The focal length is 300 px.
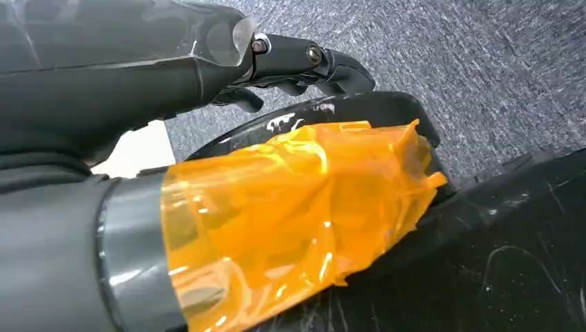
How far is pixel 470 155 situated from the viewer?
396 millimetres

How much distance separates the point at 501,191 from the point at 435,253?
0.115 ft

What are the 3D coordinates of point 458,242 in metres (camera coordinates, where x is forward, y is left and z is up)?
(0.082, -0.045, -0.021)

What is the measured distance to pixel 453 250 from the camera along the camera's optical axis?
0.081 m

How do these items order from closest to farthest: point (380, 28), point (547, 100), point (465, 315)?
point (465, 315)
point (547, 100)
point (380, 28)

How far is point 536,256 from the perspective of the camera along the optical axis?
3.33 inches

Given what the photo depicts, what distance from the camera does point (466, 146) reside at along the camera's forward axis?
39.9 centimetres

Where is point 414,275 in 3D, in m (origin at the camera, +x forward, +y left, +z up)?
(0.077, -0.031, -0.028)

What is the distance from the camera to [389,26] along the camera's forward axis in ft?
1.498

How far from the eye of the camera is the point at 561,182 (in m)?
0.100

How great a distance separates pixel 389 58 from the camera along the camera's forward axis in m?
0.461

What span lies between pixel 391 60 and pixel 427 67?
5.8 cm

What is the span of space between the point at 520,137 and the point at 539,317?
1.171 ft

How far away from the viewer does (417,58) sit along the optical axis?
0.434 meters

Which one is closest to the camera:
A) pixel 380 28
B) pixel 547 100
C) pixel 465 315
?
pixel 465 315

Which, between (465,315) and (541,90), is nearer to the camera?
(465,315)

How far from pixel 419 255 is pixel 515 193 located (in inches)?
1.68

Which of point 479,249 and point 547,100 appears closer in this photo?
point 479,249

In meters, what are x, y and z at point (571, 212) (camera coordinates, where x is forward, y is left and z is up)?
(0.094, -0.088, -0.015)

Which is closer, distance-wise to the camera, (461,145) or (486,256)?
(486,256)

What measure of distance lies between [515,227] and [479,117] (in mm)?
356

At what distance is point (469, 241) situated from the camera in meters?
0.082
